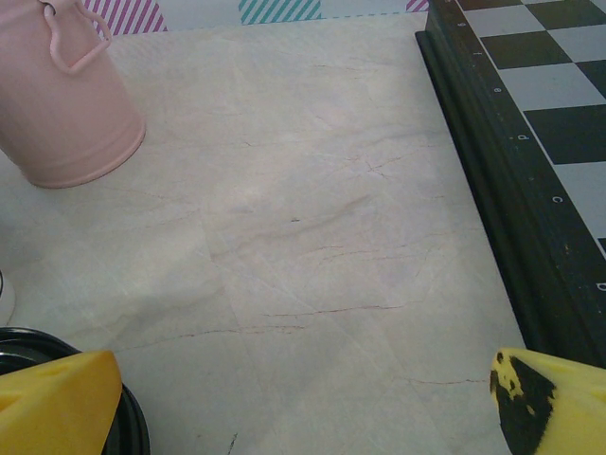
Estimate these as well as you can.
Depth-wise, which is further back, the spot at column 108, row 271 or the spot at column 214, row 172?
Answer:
The spot at column 214, row 172.
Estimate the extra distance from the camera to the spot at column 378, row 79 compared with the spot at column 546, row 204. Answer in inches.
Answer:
5.7 in.
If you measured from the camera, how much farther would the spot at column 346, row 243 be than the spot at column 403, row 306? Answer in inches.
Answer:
1.0 in.
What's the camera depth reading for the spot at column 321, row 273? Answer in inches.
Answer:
7.4 in.
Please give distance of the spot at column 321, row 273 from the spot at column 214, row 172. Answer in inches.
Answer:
4.1 in.
